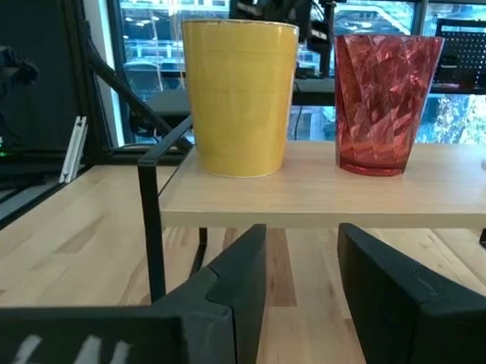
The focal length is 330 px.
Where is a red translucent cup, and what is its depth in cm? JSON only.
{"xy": [386, 63], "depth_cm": 26.0}
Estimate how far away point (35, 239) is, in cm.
44.6
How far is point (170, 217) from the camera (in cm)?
21.6
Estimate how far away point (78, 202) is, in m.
0.561
